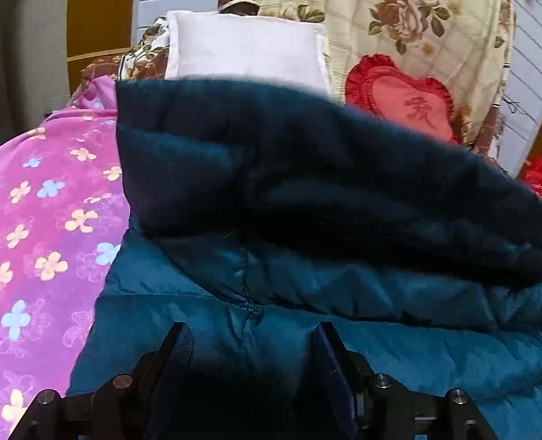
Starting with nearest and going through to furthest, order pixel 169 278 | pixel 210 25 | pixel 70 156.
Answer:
1. pixel 169 278
2. pixel 70 156
3. pixel 210 25

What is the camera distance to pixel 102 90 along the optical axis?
0.518 m

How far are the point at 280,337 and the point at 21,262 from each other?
288 millimetres

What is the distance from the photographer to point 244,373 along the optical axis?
0.335ft

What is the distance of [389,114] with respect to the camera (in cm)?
73.9

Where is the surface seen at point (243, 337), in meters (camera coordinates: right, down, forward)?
(-0.012, 0.053, 0.115)

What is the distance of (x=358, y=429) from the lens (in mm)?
54

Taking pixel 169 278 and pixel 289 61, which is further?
pixel 289 61

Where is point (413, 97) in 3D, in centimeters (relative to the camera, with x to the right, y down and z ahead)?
(45.9, -41.0, 74.3)

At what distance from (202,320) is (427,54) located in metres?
1.019

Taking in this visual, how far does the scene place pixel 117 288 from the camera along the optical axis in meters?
0.129

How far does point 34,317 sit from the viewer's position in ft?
0.538

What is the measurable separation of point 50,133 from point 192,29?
1.293ft

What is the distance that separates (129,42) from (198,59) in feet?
1.825

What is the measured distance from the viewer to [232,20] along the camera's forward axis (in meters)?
0.545

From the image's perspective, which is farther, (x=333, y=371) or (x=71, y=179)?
(x=71, y=179)

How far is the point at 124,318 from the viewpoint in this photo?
0.114 meters

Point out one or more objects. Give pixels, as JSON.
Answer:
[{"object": "blue padded jacket", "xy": [343, 234]}, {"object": "pink flowered bedspread", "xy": [8, 243]}]
